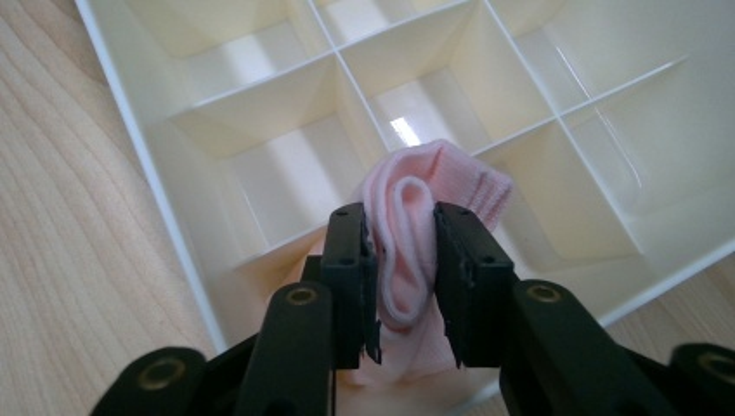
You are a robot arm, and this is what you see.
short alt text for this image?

Gripper holding pink fabric above a divided bin

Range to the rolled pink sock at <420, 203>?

4.1 in.

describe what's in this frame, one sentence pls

A black gripper is holding a folded piece of pink ribbed fabric over a white divided bin on a light wood-grain surface.

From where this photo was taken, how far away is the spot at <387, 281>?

3.8 in.

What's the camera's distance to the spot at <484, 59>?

6.4 in.

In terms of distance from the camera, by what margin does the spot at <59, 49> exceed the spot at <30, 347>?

1.1 in.

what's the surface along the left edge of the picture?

Light wood-grain tabletop

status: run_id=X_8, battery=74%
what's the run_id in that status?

X_8

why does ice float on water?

Ice is less dense than liquid water because water expands as it freezes.

